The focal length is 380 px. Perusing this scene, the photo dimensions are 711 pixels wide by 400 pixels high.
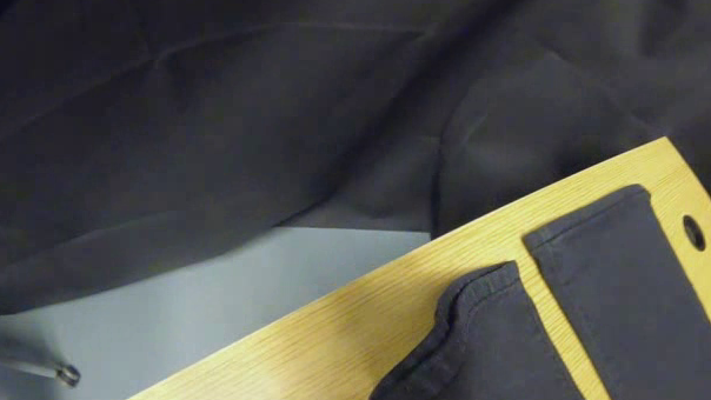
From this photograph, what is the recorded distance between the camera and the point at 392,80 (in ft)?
1.973

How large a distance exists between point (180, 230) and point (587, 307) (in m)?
0.747

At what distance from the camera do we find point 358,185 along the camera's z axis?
865 millimetres

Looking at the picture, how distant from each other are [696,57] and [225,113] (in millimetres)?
709

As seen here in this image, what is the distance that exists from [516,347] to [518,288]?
0.044 meters

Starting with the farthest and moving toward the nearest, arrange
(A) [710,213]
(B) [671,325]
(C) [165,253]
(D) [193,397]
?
(C) [165,253] → (A) [710,213] → (B) [671,325] → (D) [193,397]

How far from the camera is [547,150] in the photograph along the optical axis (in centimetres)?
66.0

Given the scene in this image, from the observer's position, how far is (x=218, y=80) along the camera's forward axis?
1.603 ft

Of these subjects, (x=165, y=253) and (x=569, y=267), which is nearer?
(x=569, y=267)

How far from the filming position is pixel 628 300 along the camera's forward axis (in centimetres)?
23.1

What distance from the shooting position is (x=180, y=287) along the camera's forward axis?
0.838 m

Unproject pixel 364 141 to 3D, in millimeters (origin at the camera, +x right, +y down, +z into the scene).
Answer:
(13, -128, 725)

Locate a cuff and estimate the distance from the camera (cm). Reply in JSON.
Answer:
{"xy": [450, 371], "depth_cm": 17.4}

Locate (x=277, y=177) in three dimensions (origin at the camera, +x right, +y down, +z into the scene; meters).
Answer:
(-0.153, -0.055, 0.725)

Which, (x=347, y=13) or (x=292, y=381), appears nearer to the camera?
(x=292, y=381)

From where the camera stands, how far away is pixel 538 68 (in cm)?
58.5

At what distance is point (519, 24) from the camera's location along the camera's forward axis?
0.527 m

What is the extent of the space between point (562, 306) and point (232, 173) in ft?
1.958
